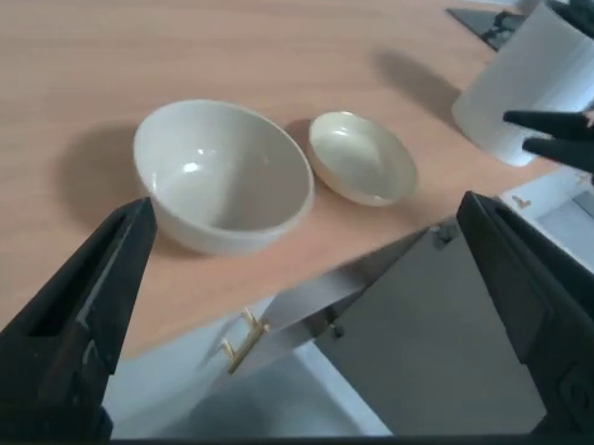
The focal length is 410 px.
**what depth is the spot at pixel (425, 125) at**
643 millimeters

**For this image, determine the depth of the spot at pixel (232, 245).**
297 millimeters

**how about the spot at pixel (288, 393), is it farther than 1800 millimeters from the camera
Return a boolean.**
False

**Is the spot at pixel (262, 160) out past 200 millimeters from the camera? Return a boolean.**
True

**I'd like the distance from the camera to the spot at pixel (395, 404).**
969 millimeters

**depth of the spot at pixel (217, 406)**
1011 millimeters

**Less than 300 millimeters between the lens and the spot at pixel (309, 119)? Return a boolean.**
False

